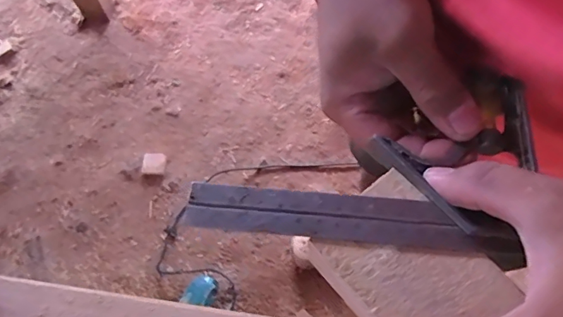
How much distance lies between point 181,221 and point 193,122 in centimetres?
30.3

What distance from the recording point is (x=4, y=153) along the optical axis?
56.21 inches

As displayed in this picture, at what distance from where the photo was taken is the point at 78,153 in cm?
139.6

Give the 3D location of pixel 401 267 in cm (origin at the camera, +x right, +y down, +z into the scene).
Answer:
(5.8, 5.3, 22.8)

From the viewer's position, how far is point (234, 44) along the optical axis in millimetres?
1543

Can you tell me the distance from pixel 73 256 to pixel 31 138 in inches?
15.58

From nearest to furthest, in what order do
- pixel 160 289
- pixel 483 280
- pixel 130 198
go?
pixel 483 280 < pixel 160 289 < pixel 130 198

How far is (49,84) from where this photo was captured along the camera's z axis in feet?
4.880

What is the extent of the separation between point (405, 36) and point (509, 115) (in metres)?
0.076

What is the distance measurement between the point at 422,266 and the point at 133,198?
120.1 cm

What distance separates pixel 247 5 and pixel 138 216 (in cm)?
78.4

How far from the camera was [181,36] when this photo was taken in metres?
1.558

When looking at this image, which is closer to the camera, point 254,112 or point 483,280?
point 483,280

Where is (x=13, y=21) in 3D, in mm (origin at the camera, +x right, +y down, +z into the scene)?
(-889, -454, 1604)

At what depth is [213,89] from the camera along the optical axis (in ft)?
4.808

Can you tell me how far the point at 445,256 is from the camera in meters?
0.230

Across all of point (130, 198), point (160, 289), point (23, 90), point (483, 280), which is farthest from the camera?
point (23, 90)

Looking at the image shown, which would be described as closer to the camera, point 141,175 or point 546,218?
point 546,218

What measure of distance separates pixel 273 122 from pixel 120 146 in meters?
0.450

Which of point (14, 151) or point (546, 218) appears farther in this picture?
point (14, 151)

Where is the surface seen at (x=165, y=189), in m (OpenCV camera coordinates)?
(-0.324, 0.088, 1.343)

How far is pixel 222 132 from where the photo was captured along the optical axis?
139.1 cm

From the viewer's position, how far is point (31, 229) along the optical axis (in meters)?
1.305
